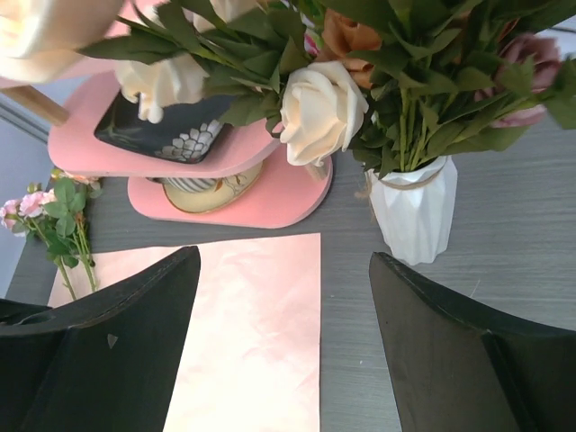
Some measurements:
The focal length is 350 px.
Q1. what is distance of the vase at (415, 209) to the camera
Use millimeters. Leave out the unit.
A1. 298

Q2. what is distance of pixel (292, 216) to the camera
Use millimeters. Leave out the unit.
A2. 522

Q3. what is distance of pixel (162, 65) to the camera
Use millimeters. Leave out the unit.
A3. 138

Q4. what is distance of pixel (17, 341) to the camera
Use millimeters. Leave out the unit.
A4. 51

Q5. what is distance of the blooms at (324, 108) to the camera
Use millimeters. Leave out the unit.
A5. 156

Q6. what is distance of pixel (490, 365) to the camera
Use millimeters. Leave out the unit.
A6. 61

